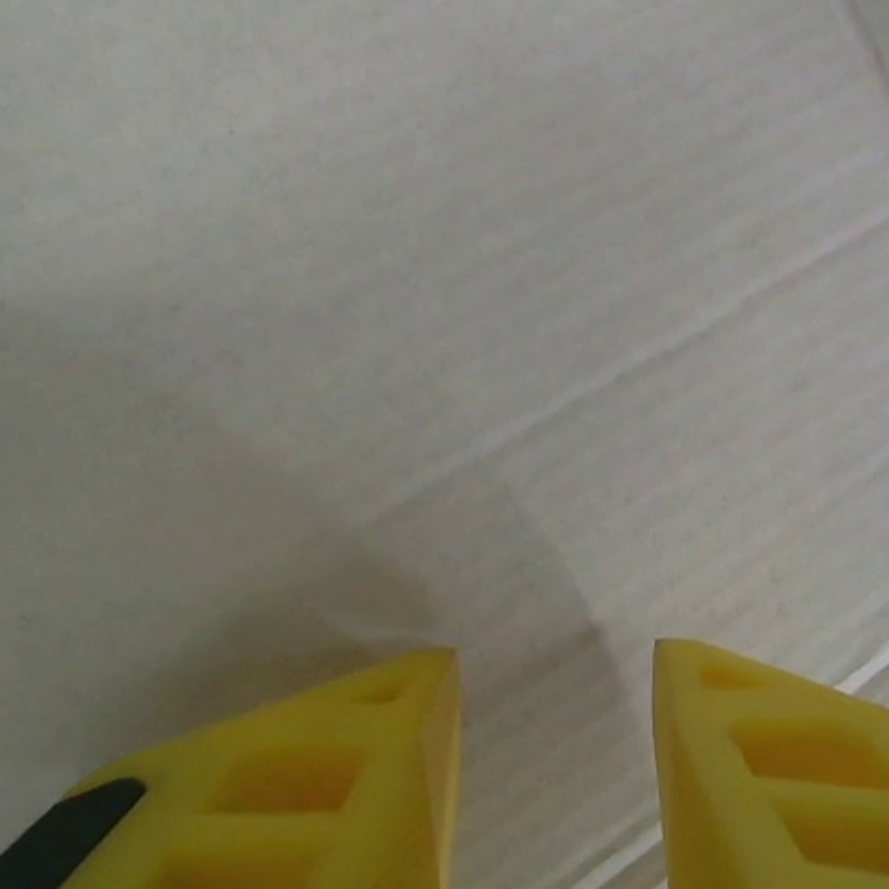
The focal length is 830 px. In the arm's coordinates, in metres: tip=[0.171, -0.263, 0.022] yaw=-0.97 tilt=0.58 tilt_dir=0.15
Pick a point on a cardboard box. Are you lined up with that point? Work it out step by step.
Cardboard box: at (551, 269)
Going straight down, the gripper lands at: (531, 661)
Gap right in the image: about 0.003 m
Gap up in the image: about 0.049 m
Image right, in the arm's axes = (cos(yaw), sin(yaw)) = (cos(-0.97), sin(-0.97)) = (0.565, -0.825)
Image up, in the arm's axes = (-sin(yaw), cos(yaw)) = (0.825, 0.565)
Move = gap right * image right + gap up * image up = 0.003 * (0.565, -0.825) + 0.049 * (0.825, 0.565) = (0.042, 0.025) m
Target = tip + move = (0.171, -0.263) + (0.042, 0.025) = (0.213, -0.238) m
Length of the move = sqrt(0.042^2 + 0.025^2) = 0.049 m
Lined up (within 0.02 m)? 0.049 >= 0.02, so no
